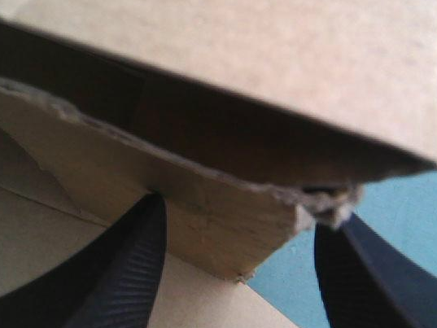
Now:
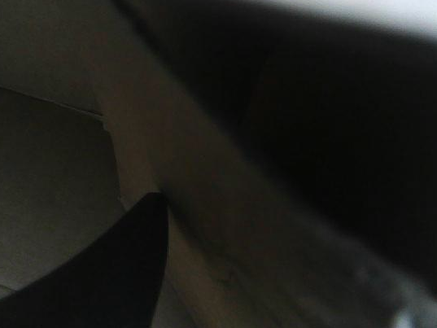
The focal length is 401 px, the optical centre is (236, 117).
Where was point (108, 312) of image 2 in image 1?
on the gripper
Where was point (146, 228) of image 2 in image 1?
on the gripper
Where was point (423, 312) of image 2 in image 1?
on the gripper
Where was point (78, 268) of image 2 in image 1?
on the gripper
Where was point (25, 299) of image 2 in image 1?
on the gripper
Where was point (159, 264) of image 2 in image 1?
on the gripper
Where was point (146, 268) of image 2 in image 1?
on the gripper
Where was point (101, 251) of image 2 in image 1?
on the gripper
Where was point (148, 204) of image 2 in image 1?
on the gripper
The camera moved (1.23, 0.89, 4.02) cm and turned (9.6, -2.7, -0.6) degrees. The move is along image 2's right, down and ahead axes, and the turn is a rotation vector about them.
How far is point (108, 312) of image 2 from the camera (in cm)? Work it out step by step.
Same point in image 1: it moves with the camera, so can't triangulate
Depth by eye ≈ 7.1 cm
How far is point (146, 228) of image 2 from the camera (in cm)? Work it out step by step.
Same point in image 1: it moves with the camera, so can't triangulate
Depth by eye ≈ 9.7 cm
